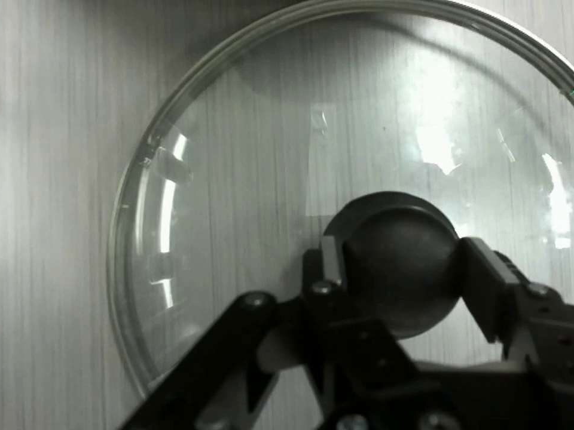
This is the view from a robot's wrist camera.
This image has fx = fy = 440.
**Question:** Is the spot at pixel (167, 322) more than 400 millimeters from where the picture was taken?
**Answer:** no

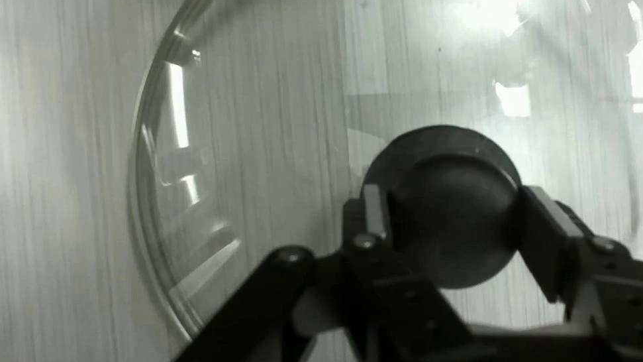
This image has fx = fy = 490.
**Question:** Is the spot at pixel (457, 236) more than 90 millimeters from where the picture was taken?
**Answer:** yes

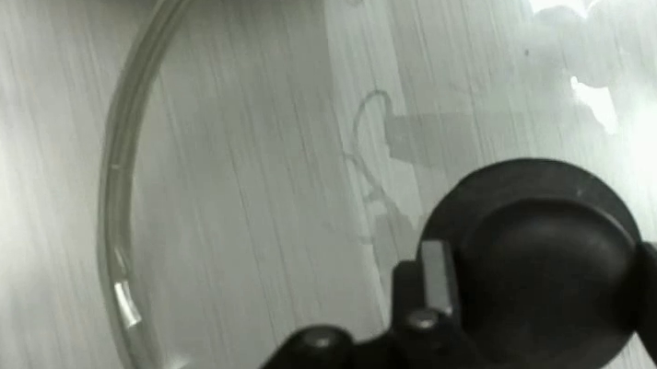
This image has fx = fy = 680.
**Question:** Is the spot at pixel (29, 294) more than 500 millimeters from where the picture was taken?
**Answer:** no

